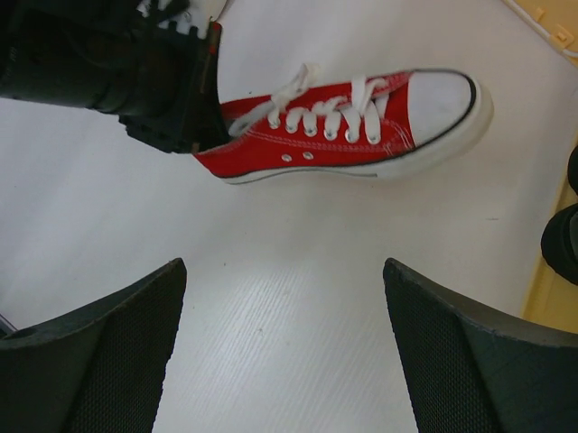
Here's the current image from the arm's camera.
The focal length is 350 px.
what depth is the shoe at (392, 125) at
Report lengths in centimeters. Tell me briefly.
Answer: Somewhere near 24.3 centimetres.
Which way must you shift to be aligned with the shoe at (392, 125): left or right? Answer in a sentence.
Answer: I'd say right.
